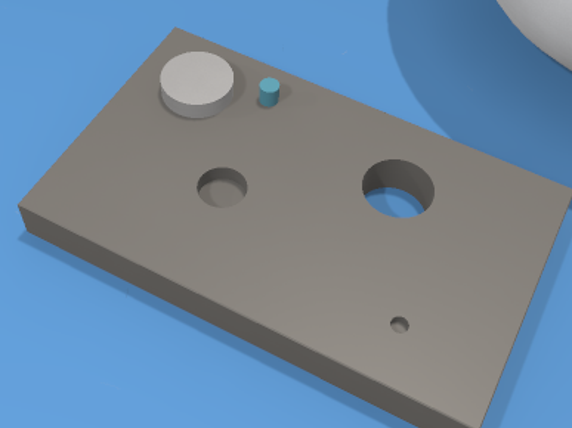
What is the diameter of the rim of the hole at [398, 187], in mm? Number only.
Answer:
29
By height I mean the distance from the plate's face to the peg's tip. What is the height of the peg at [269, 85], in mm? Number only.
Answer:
9
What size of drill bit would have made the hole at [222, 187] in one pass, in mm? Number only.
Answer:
20
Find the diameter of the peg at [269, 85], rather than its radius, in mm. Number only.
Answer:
8
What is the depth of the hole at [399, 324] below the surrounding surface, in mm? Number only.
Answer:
4
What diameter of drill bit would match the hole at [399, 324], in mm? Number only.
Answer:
7
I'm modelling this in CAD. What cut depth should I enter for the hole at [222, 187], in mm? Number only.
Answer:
8
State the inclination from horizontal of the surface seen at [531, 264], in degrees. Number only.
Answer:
0
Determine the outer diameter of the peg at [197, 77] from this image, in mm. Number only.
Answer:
31
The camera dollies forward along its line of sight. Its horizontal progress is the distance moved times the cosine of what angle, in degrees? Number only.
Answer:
55
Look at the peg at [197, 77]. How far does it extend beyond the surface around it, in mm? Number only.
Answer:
8
